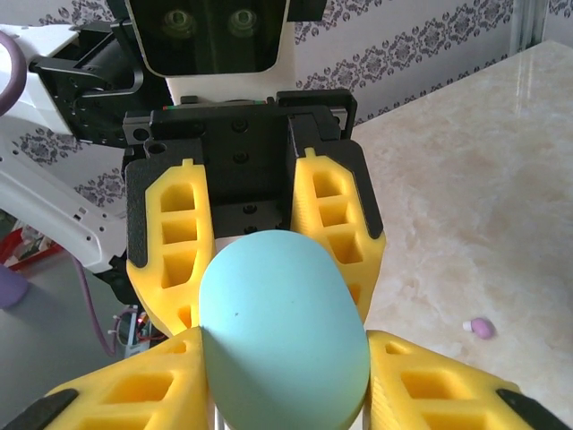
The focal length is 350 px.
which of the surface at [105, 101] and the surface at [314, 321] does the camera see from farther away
the surface at [105, 101]
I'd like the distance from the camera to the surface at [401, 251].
roughly 46.8 centimetres
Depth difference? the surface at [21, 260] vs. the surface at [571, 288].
roughly 43.5 centimetres
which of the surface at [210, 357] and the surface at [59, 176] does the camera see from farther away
the surface at [59, 176]
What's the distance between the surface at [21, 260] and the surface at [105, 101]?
roughly 78.8 centimetres
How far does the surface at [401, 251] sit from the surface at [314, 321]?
roughly 41.0 centimetres
